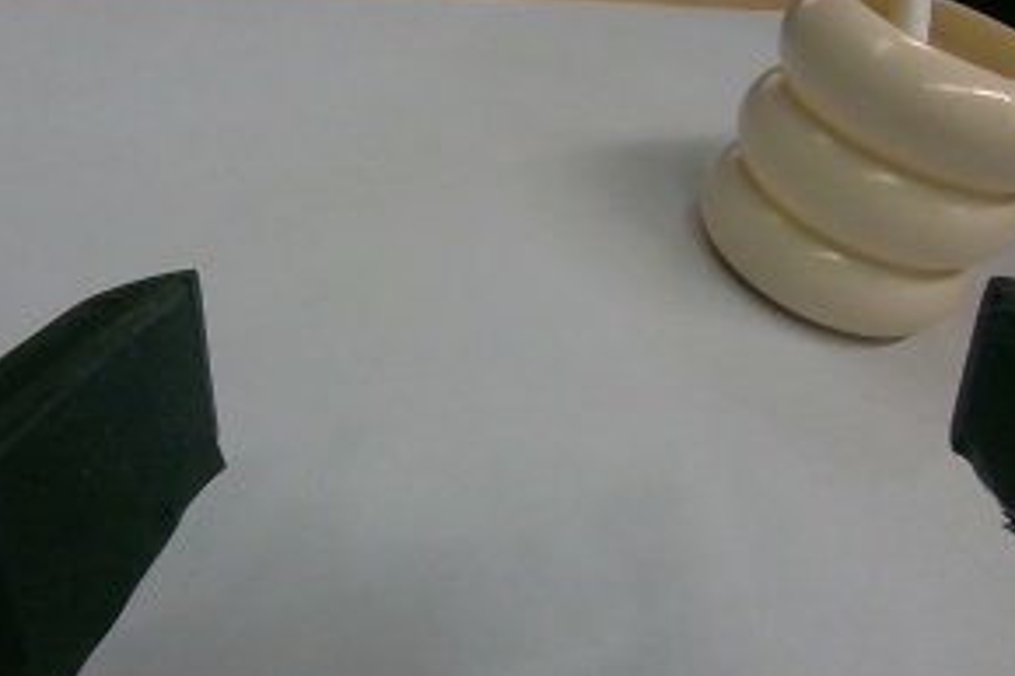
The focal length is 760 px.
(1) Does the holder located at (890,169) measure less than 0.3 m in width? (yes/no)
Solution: yes
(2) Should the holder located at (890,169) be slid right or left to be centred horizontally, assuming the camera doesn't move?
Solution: left
